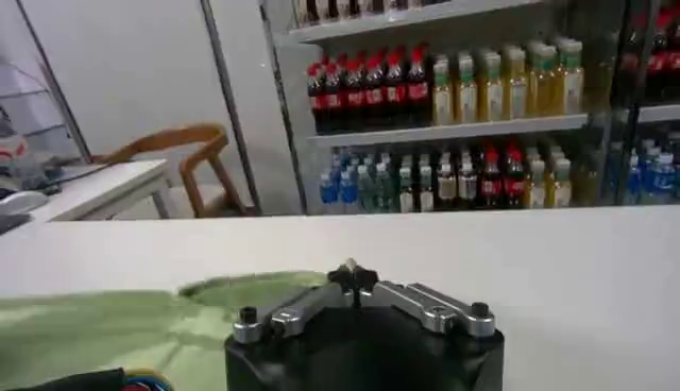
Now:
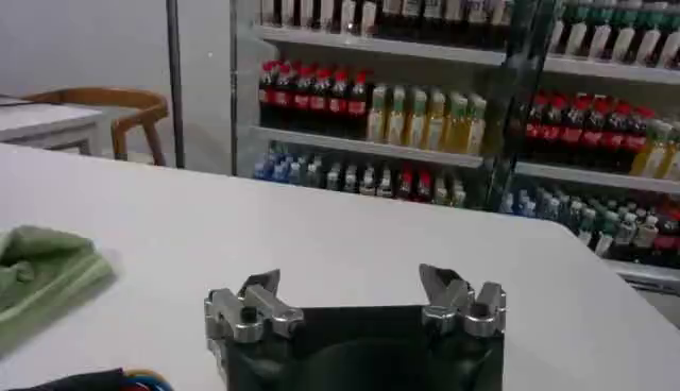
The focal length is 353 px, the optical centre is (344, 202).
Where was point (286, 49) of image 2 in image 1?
[328, 45]
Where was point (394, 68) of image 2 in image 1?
[453, 33]
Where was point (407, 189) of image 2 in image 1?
[494, 170]
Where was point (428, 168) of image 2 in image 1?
[516, 139]
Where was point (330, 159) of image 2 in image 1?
[399, 153]
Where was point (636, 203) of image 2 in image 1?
out of view
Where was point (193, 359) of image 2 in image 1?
out of view
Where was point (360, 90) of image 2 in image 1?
[419, 70]
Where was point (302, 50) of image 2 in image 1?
[345, 42]
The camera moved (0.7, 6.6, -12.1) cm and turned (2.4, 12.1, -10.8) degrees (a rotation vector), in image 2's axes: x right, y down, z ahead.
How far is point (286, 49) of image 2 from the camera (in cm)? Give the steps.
Same point in image 1: (328, 45)
Lens distortion: small
Corrected for the turn = (328, 45) rotated by (-2.4, -12.1, 10.8) degrees = (282, 52)
Disparity in x = 282 - 286 = -4 px, too small to triangulate
Depth by eye ≈ 156.0 cm
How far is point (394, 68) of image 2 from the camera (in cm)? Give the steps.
Same point in image 1: (453, 33)
Lens distortion: small
Corrected for the turn = (453, 33) rotated by (-2.4, -12.1, 10.8) degrees = (401, 73)
Disparity in x = 401 - 394 = 7 px, too small to triangulate
Depth by eye ≈ 155.2 cm
